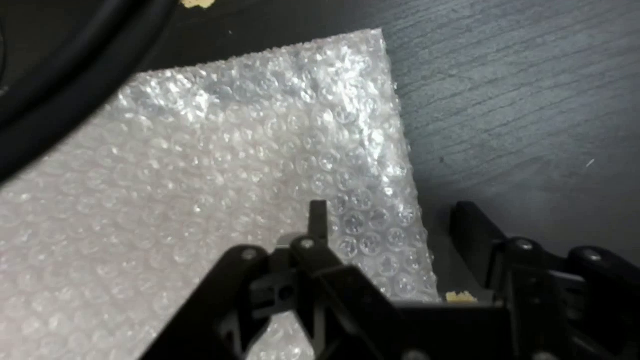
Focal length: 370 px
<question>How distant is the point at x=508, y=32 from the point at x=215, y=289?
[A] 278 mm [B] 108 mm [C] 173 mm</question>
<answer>[C]</answer>
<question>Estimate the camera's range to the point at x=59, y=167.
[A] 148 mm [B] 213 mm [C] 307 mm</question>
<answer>[B]</answer>
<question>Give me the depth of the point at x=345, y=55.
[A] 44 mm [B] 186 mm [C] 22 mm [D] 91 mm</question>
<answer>[B]</answer>
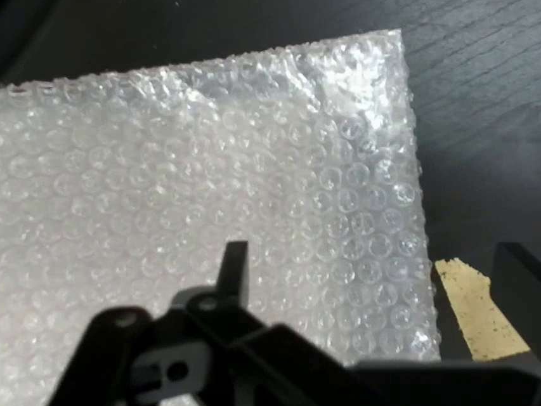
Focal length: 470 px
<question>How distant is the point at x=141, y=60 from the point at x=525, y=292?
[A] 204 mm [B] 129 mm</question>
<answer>[A]</answer>
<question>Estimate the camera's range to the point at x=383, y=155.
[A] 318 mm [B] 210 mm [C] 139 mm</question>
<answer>[B]</answer>
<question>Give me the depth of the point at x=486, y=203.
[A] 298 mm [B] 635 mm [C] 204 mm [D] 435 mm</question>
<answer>[C]</answer>
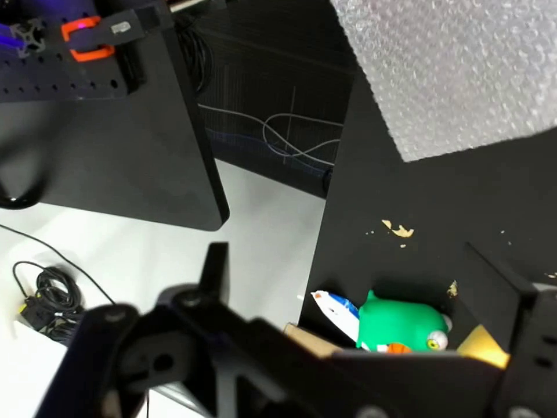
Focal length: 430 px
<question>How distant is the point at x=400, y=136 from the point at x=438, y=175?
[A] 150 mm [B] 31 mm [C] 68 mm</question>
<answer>[C]</answer>
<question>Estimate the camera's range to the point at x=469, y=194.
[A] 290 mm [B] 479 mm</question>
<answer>[B]</answer>
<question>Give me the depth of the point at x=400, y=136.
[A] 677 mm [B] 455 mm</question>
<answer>[B]</answer>
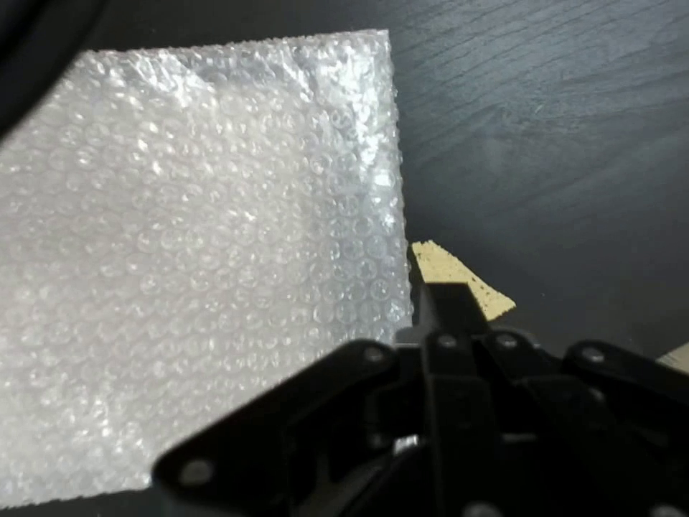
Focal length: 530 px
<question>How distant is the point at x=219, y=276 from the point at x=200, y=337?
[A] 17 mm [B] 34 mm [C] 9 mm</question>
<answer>[B]</answer>
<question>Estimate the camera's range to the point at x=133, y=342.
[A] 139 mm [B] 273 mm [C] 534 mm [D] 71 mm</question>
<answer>[B]</answer>
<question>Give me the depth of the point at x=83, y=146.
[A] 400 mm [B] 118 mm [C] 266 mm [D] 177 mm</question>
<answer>[C]</answer>
